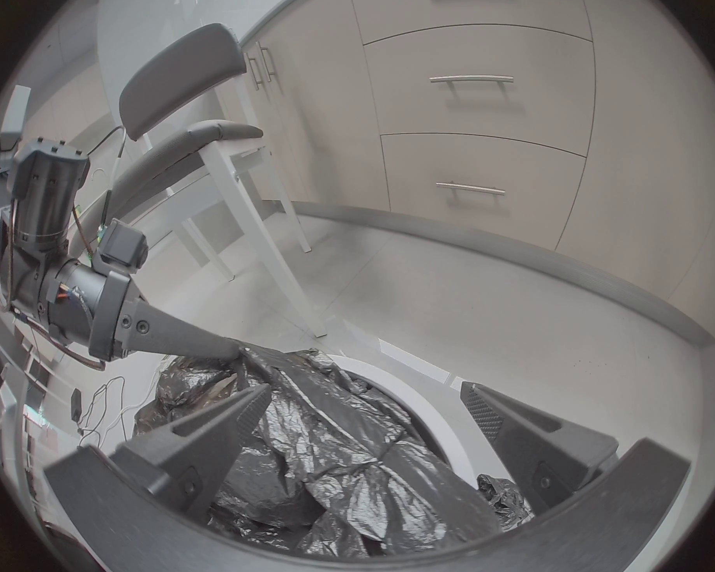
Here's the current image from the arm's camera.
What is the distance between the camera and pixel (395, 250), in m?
0.629 m

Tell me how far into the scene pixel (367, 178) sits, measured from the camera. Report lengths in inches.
21.4 in

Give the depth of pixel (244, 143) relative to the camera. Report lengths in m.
0.278 m

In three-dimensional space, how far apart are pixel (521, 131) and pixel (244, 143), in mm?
499 mm

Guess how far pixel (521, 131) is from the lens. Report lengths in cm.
24.3 cm

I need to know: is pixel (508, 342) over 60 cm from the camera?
no

